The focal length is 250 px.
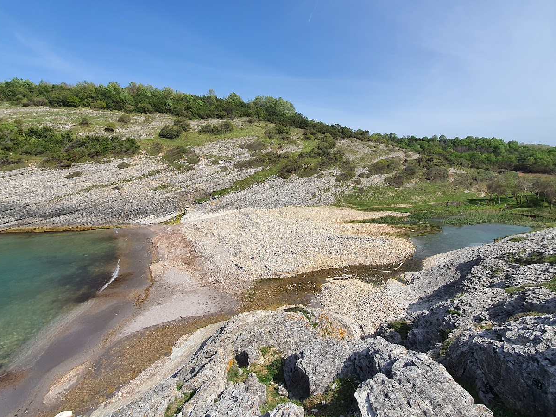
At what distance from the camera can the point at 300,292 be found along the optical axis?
18.4 meters

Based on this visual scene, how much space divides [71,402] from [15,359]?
5.27m

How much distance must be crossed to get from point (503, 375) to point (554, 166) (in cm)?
10021

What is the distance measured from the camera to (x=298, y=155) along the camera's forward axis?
212 ft

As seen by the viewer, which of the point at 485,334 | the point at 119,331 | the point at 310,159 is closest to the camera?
the point at 485,334

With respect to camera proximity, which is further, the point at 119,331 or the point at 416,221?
the point at 416,221

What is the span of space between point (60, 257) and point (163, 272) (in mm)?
12117

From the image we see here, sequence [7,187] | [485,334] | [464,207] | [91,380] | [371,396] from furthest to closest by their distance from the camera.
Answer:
1. [464,207]
2. [7,187]
3. [91,380]
4. [485,334]
5. [371,396]

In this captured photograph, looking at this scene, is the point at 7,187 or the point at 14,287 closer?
the point at 14,287

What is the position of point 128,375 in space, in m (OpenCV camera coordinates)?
(-6.93, 7.71, 11.67)

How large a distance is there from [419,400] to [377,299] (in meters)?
11.5

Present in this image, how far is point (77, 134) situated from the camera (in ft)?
169

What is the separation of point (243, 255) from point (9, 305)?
16561 millimetres

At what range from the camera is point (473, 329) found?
9.40 meters

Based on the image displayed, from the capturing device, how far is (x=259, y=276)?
20.5m

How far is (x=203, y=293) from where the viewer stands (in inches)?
723

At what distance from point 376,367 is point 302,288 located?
11336 millimetres

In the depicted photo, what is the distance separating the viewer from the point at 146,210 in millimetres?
40302

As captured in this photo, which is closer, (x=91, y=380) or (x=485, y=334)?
(x=485, y=334)

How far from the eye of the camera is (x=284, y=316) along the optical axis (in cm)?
1299

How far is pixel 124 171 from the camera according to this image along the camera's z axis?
46556mm

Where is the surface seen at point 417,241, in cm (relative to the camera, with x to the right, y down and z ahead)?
(1608, 378, 2949)

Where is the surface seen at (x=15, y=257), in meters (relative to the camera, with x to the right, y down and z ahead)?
(-25.96, 4.83, 24.89)
